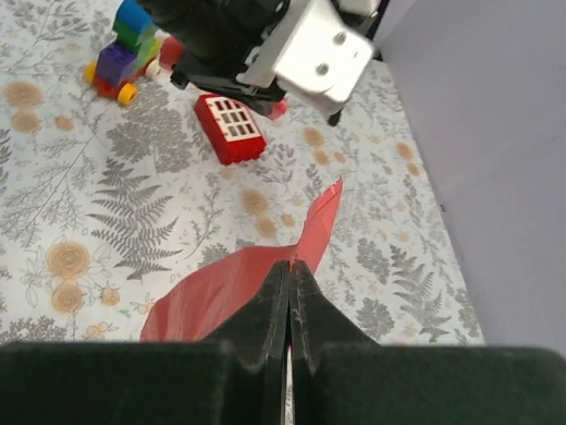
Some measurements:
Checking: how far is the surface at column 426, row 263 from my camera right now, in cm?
68cm, roughly.
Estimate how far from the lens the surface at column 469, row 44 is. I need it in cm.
It's about 74cm away.
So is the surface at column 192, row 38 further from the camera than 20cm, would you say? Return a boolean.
true
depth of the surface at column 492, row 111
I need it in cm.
That's 69cm.
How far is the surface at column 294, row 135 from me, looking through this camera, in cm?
68cm from the camera.
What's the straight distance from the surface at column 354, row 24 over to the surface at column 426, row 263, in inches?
It's about 21in.
